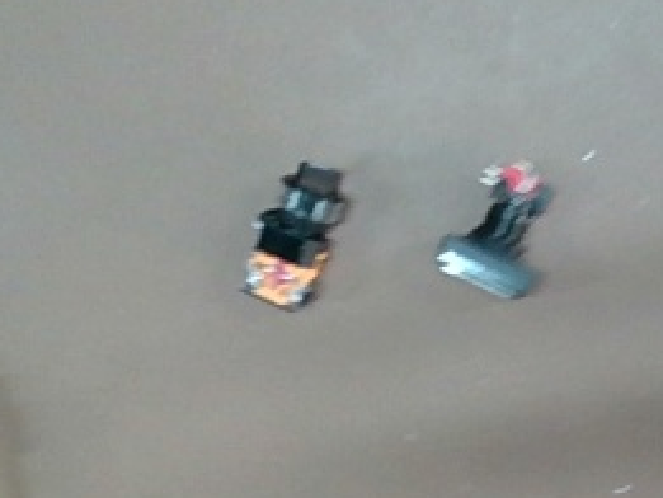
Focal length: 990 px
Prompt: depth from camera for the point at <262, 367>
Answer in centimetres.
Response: Approx. 56.9 centimetres.

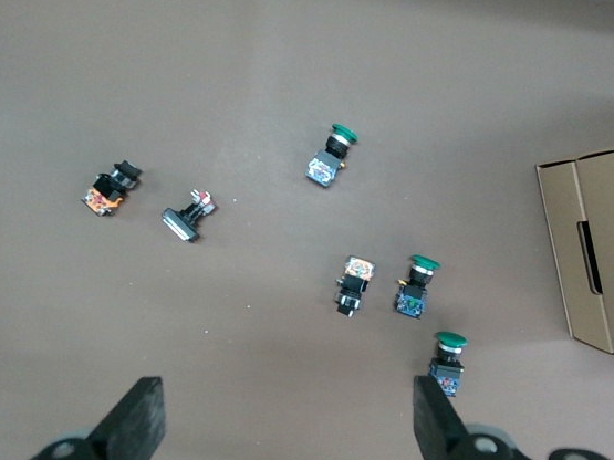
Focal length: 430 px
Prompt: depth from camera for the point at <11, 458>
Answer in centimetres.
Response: Approx. 59.6 centimetres.

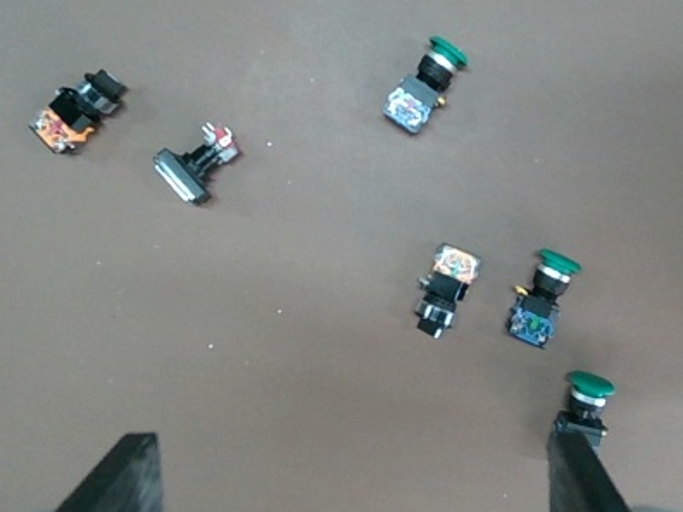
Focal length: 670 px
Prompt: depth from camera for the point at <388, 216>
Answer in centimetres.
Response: Approx. 57.7 centimetres.

